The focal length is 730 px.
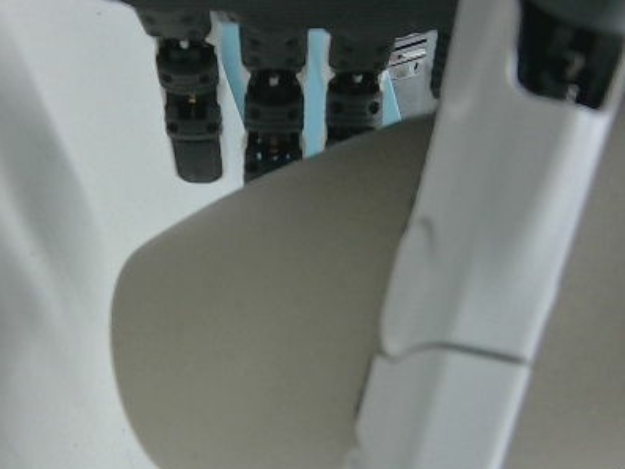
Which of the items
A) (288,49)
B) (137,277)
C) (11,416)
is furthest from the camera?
(11,416)

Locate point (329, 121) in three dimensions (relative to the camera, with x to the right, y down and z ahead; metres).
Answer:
(0.005, -0.032, 0.205)

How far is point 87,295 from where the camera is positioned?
0.253m

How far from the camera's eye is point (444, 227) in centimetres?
7.7

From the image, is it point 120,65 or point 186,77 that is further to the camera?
point 120,65

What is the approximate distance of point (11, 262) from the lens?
0.697 feet

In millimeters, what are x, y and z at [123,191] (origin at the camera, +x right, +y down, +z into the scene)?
(-81, -18, 307)

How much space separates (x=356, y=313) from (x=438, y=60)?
2.11 inches

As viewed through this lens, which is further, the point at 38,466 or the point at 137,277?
the point at 38,466

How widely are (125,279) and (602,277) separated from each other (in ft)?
0.263

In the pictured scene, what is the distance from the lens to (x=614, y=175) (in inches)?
3.74

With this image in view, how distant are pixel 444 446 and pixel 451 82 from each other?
0.129 ft

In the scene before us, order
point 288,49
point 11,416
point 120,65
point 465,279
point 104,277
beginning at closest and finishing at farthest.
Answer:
point 465,279, point 288,49, point 11,416, point 104,277, point 120,65

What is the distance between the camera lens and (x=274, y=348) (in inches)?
4.41

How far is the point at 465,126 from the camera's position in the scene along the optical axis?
0.075 m

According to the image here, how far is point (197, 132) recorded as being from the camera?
18.6 centimetres

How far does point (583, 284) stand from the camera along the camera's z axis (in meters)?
0.097

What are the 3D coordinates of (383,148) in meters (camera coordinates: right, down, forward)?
(0.011, -0.014, 0.116)

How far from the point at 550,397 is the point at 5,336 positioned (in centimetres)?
15.5

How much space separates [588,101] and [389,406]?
0.039 m

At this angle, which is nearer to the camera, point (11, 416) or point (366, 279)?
point (366, 279)

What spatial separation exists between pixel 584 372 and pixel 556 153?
40 mm

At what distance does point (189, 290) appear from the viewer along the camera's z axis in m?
0.120
